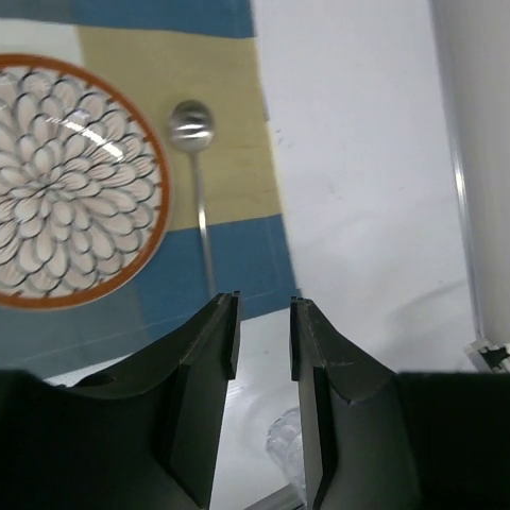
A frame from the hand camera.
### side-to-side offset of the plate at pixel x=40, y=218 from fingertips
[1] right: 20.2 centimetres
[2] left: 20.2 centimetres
[2] left: 20.2 centimetres

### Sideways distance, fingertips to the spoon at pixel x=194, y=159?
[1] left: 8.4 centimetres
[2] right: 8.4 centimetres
[1] left: 8.4 centimetres

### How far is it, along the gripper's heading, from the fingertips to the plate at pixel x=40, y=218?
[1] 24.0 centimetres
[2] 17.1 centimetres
[2] 17.1 centimetres

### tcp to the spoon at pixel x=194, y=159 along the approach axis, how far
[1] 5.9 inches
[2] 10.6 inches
[2] 10.6 inches

